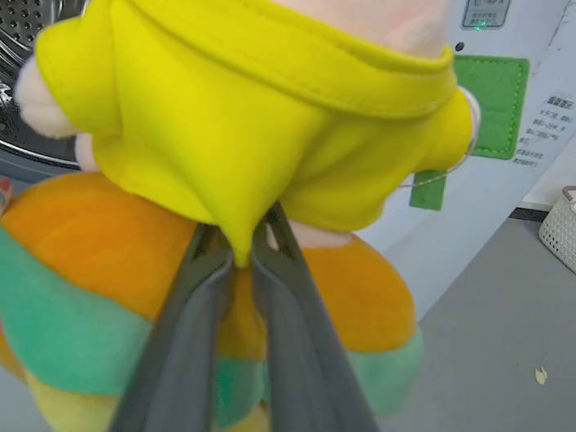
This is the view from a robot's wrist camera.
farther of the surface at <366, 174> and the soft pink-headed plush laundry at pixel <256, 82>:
surface at <366, 174>
